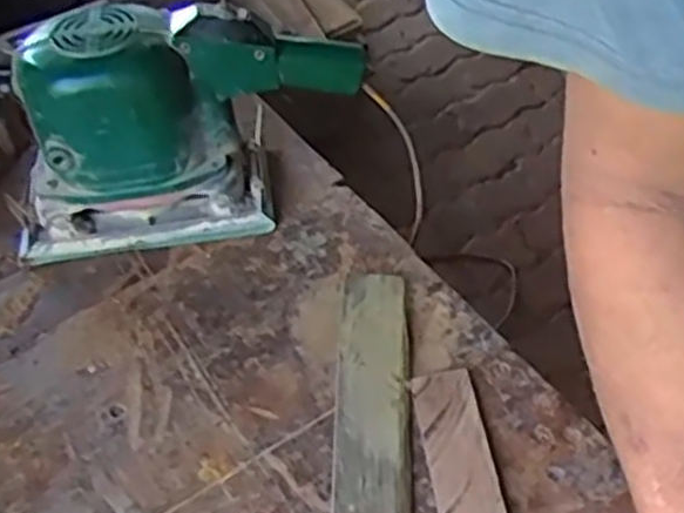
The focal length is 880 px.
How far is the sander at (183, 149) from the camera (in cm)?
70.5
